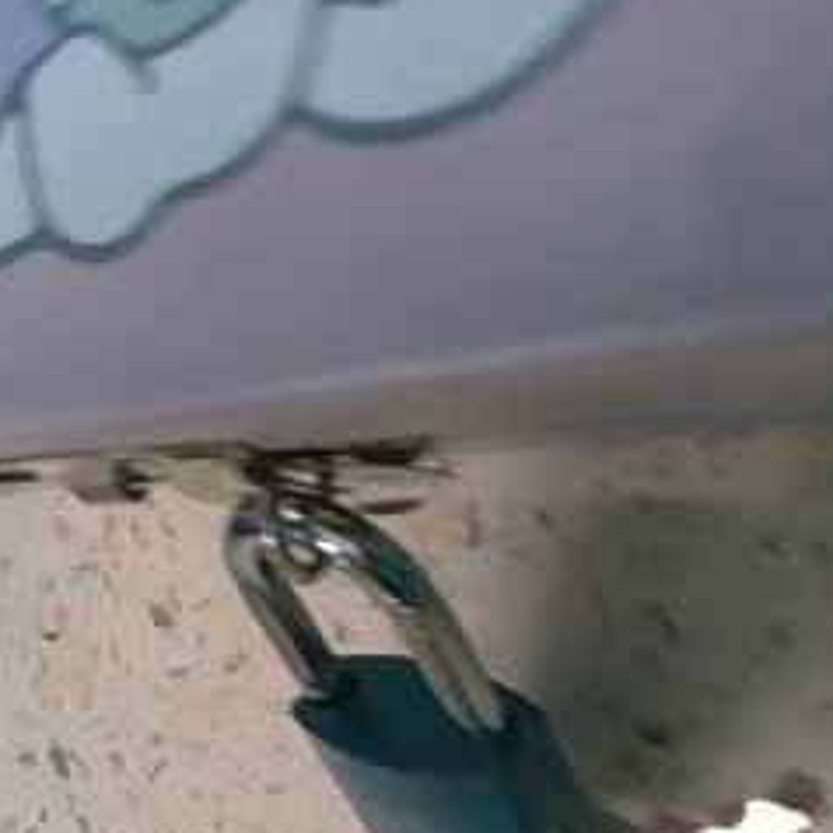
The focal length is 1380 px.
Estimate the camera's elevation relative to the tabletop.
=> The camera is at 12.2 cm.
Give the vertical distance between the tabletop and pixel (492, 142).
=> It's 7.6 cm up.
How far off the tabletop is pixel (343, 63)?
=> Its height is 7.5 cm.
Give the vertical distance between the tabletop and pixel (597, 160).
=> Its height is 7.6 cm.
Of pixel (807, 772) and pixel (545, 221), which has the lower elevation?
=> It's pixel (807, 772).
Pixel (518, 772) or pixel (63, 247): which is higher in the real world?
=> Pixel (63, 247) is higher.
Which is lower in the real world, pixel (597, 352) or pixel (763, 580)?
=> It's pixel (763, 580).
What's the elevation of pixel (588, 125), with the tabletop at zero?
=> It's 7.6 cm up.
